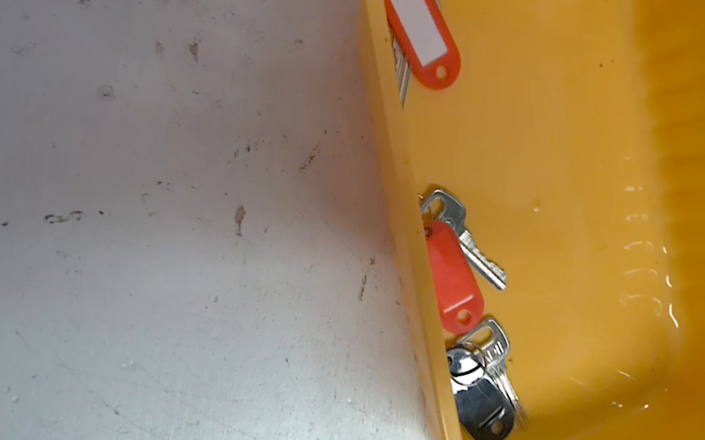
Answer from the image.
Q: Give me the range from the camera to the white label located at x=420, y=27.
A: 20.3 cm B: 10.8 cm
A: A
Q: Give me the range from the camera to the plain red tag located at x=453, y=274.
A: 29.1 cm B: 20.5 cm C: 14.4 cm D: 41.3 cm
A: B
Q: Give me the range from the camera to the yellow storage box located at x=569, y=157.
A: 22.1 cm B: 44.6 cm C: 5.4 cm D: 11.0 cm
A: A
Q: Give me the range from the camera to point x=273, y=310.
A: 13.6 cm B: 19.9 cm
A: B
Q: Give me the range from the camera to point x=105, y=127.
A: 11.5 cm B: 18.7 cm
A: B
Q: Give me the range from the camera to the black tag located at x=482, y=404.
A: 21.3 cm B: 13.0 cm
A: A
